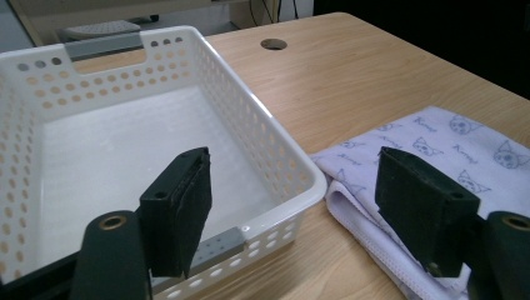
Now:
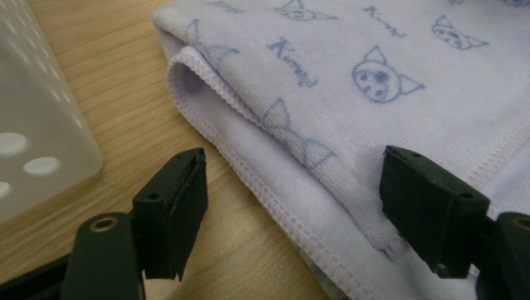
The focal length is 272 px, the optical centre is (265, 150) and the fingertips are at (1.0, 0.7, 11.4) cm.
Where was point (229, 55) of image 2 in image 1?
[362, 190]
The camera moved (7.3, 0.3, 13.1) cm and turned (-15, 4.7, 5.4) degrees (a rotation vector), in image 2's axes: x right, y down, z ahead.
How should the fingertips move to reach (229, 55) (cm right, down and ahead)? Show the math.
In image 1: (362, 190)
Lens distortion: small
With the camera's turn undone = (362, 190) rotated by (15, -4.7, -5.4) degrees = (337, 110)
Shift in x = 337 − 229 = 108 px
Pixels from centre = 337 − 265 = 72 px
Depth = (focal length × move right − pixels from centre × move ahead) ÷ shift = (272 × 7.3 − 72 × 13.1) ÷ 108 = (1985.6 − 943.2) ÷ 108 = 1042.4 ÷ 108 = 9.7 cm
Right of the camera = (x − centre x) × depth ÷ focal length = (229 − 265) × 9.7 ÷ 272 = -1.3 cm
Down from the camera = (y − centre y) × depth ÷ focal length = (55 − 150) × 9.7 ÷ 272 = -3.4 cm
Offset = (right, down, depth) − fingertips = (-1.3, -3.4, 9.7) − (1.0, 0.7, 11.4) = (-2.3, -4.1, -1.7) cm
Between the fingers? no
